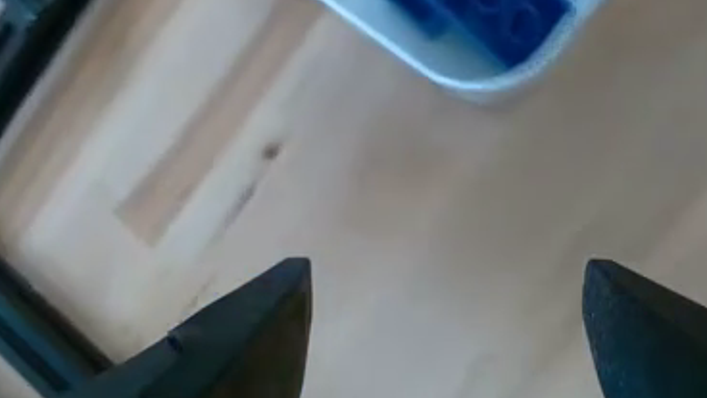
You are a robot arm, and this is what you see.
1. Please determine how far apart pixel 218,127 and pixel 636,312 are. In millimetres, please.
About 210 mm.
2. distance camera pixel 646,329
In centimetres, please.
About 8.2 cm.
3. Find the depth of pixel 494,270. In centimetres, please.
About 23.2 cm.
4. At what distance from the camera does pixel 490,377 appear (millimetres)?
About 232 mm.
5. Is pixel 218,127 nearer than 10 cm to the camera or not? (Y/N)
N.
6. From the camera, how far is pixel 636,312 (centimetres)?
About 8.4 cm.
